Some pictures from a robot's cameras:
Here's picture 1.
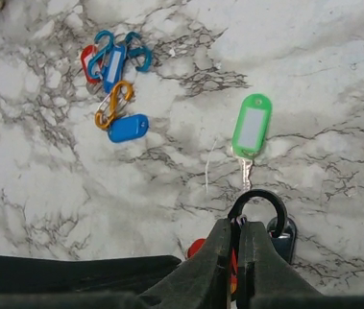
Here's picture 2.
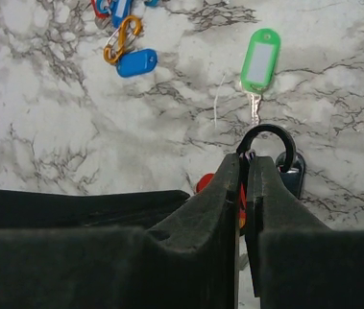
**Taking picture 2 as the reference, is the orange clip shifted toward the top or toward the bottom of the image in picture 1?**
toward the bottom

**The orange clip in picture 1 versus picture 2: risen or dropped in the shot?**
dropped

